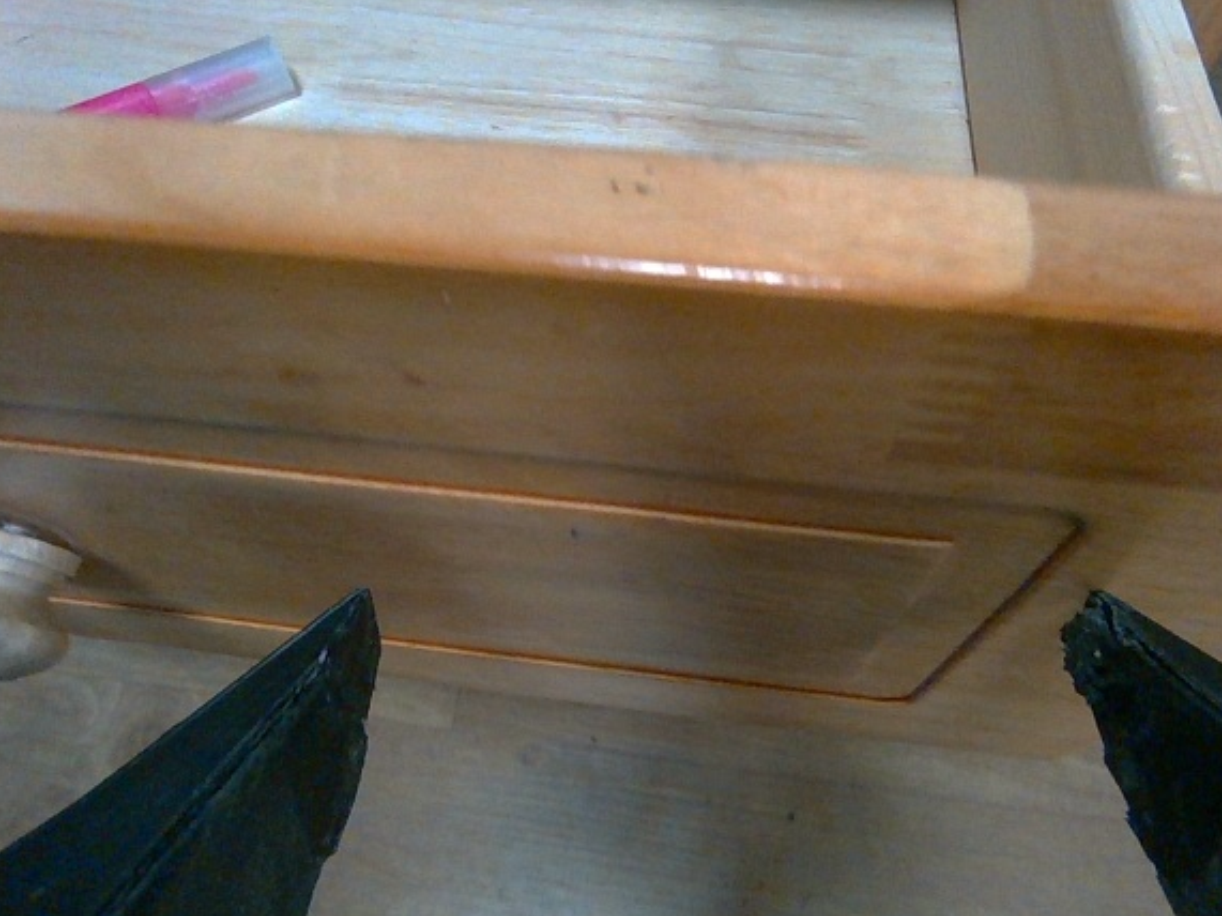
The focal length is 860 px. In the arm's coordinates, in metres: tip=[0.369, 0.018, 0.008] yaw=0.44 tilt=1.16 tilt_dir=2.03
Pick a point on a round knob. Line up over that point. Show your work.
Round knob: pixel (1, 589)
Spot straight below the gripper: (710, 610)
Offset right in the picture ≈ -0.099 m
Offset up in the picture ≈ 0.008 m
Picture right, in the arm's axes = (cos(yaw), sin(yaw)) = (cos(0.44), sin(0.44)) = (0.905, 0.426)
Picture up, in the arm's axes = (-sin(yaw), cos(yaw)) = (-0.426, 0.905)
Move = offset right · picture right + offset up · picture up = -0.099 · (0.905, 0.426) + 0.008 · (-0.426, 0.905) = (-0.093, -0.035) m
Target = tip + move = (0.369, 0.018) + (-0.093, -0.035) = (0.276, -0.017) m
Length of the move = √((-0.093)² + (-0.035)²) = 0.099 m
Lined up before moving (within 0.02 m)? 0.099 ≥ 0.02, so no
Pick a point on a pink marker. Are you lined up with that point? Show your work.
Pink marker: pixel (182, 93)
Spot straight below the gripper: (710, 610)
Offset right in the picture ≈ -0.134 m
Offset up in the picture ≈ 0.160 m
Picture right, in the arm's axes = (cos(yaw), sin(yaw)) = (cos(0.44), sin(0.44)) = (0.905, 0.426)
Picture up, in the arm's axes = (-sin(yaw), cos(yaw)) = (-0.426, 0.905)
Move = offset right · picture right + offset up · picture up = -0.134 · (0.905, 0.426) + 0.160 · (-0.426, 0.905) = (-0.189, 0.088) m
Target = tip + move = (0.369, 0.018) + (-0.189, 0.088) = (0.180, 0.106) m
Length of the move = √((-0.189)² + 0.088²) = 0.208 m
Lined up (within 0.02 m)? 0.208 ≥ 0.02, so no
